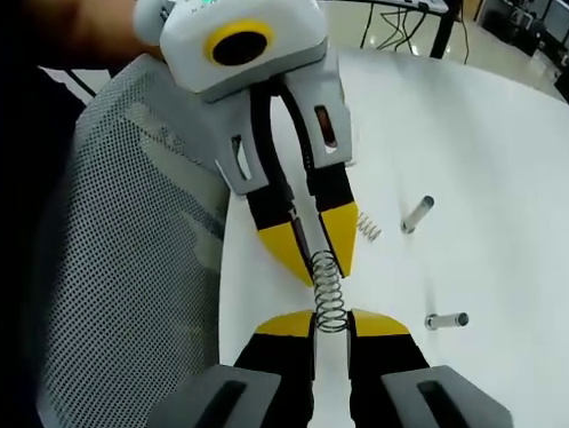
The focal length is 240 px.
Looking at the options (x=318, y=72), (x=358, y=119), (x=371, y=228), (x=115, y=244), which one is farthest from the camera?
(x=358, y=119)

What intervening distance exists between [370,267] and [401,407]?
191 mm

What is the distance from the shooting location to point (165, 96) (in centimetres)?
21.1

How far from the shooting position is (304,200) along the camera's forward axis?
0.865 feet

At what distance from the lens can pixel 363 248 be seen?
0.759 ft

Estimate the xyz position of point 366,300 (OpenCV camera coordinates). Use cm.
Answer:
(7.5, 8.2, 20.9)

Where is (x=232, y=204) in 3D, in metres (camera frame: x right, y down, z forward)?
(-0.060, -0.011, 0.273)

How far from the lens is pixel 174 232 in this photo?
0.234 meters

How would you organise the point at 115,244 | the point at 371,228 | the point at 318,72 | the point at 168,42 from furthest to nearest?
the point at 371,228 → the point at 115,244 → the point at 318,72 → the point at 168,42

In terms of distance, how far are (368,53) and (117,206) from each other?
50.3 centimetres

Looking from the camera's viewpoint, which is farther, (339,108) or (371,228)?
(371,228)

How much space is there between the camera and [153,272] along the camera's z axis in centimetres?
20.0

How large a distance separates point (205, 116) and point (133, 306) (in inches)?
6.47

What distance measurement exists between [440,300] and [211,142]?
0.243 metres

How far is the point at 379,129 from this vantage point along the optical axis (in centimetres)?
29.9

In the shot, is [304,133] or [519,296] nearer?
[304,133]

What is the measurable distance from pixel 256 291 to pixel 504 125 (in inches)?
19.50

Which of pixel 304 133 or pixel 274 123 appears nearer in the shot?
pixel 304 133

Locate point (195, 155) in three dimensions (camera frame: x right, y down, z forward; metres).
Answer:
(-0.109, -0.070, 0.275)

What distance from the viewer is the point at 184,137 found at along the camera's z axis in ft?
0.838

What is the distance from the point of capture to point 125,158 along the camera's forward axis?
0.182m

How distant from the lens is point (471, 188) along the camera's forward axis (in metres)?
0.243

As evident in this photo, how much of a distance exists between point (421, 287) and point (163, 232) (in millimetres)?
260
